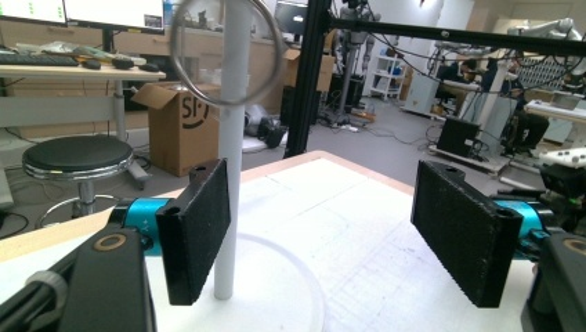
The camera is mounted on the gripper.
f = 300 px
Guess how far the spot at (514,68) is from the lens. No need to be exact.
125 inches.
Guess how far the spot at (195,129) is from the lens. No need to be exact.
75 inches.
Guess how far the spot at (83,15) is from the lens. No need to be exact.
59 inches.
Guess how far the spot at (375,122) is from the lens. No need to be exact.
162 inches.
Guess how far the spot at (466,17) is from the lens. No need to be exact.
192 inches.
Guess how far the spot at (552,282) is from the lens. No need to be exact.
2 inches.
